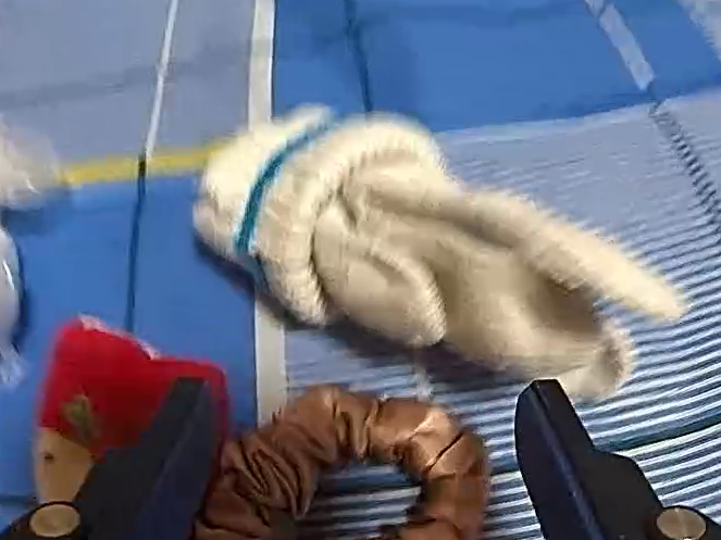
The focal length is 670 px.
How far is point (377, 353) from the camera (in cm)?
17.2
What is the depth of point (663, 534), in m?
0.073
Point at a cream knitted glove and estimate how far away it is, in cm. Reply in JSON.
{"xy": [351, 217], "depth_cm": 14.8}
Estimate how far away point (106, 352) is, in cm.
13.6
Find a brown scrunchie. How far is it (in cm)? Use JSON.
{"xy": [272, 468], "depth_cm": 13.0}
